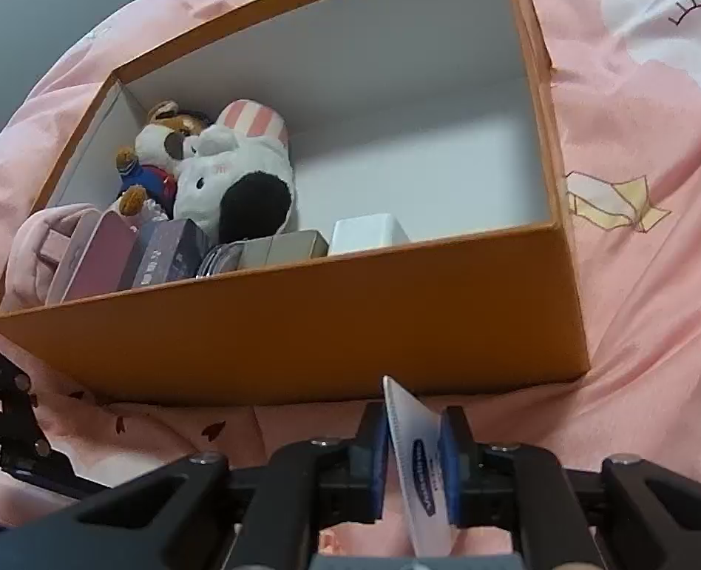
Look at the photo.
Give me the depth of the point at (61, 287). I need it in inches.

Somewhere near 10.7 in.

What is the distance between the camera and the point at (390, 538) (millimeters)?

Looks like 207 mm.

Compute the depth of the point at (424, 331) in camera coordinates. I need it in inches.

It's about 7.8 in away.

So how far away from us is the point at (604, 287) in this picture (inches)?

Somewhere near 9.4 in.

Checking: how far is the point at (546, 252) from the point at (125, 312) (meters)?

Roughly 0.170 m.

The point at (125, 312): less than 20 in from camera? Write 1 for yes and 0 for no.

1

